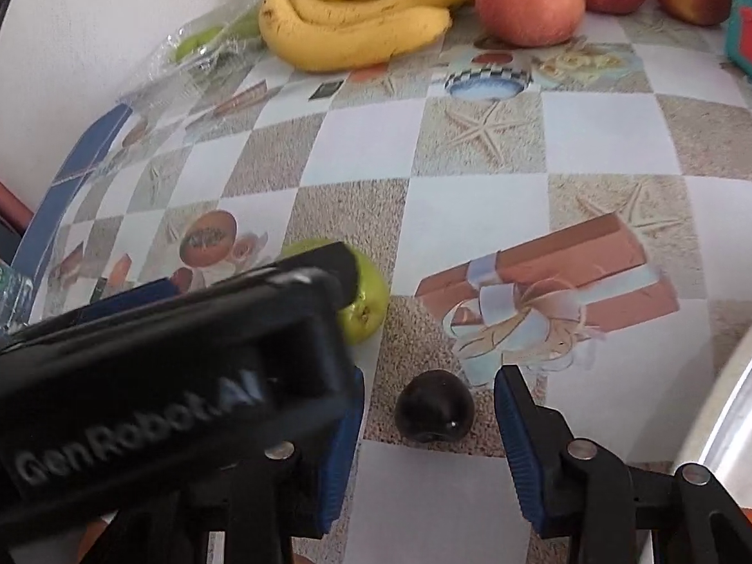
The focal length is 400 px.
Before I do anything, I need to know how wide the dark fruit seen at (435, 402) is. Answer in metres. Answer: 0.026 m
